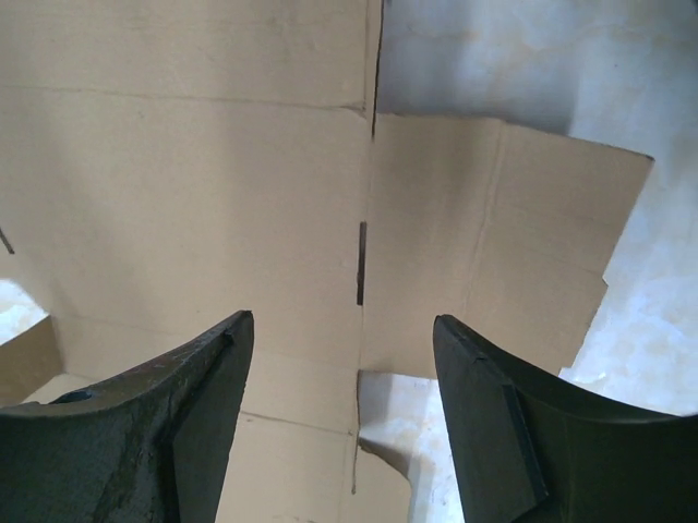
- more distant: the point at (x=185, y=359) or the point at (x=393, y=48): The point at (x=393, y=48).
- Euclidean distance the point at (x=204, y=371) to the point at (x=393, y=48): 222 millimeters.
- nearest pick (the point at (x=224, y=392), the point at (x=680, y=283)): The point at (x=224, y=392).
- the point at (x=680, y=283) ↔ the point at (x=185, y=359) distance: 273 millimeters.
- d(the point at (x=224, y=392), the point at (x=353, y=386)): 214 millimeters.
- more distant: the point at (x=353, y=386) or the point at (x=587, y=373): The point at (x=353, y=386).
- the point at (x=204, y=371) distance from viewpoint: 97 millimeters.
